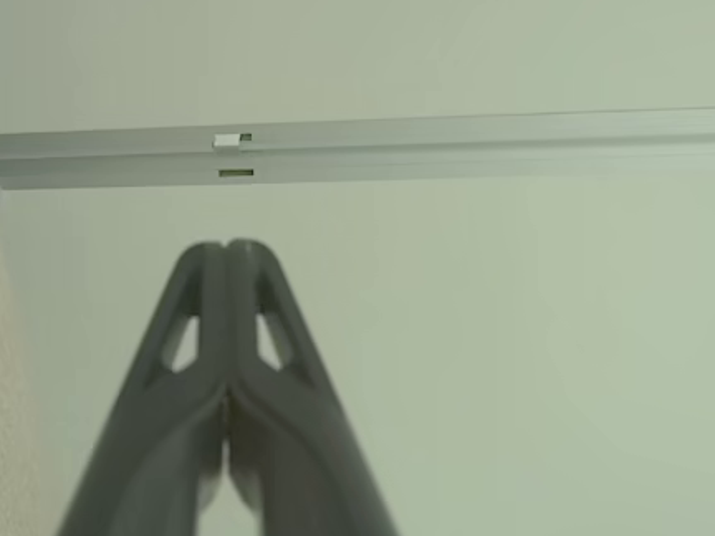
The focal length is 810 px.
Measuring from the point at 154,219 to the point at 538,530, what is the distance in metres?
0.678

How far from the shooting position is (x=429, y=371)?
3.075 ft

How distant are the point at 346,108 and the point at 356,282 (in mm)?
202

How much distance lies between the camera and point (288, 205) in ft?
2.572

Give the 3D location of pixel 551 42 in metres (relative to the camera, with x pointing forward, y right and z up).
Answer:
(0.695, 0.157, 0.184)

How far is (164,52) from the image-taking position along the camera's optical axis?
0.659 meters

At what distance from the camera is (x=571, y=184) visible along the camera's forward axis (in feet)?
2.643

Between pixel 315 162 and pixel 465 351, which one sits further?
pixel 465 351

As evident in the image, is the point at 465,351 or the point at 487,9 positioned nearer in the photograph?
the point at 487,9

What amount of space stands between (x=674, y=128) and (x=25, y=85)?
56.3 cm

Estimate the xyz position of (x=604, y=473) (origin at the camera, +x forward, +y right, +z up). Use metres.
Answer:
(1.074, 0.296, -0.250)

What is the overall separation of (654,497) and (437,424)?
316mm

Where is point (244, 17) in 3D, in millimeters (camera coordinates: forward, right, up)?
(649, -89, 203)

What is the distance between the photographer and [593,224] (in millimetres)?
838

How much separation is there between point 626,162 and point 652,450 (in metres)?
0.428

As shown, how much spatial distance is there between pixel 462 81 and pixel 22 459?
474mm

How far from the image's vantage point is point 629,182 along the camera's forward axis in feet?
2.667

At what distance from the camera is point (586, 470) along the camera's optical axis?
42.04 inches

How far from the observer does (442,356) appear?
0.927 metres

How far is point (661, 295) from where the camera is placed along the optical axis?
2.958 ft
